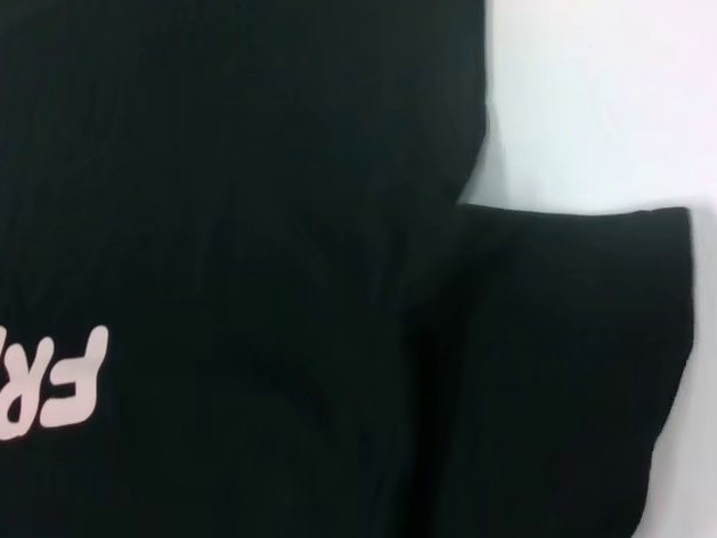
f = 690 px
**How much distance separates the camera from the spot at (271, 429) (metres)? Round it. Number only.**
0.26

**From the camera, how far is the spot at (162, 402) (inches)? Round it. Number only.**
12

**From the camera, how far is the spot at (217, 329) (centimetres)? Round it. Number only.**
30

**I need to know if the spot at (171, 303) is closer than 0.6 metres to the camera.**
Yes

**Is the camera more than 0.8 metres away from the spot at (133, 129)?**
No

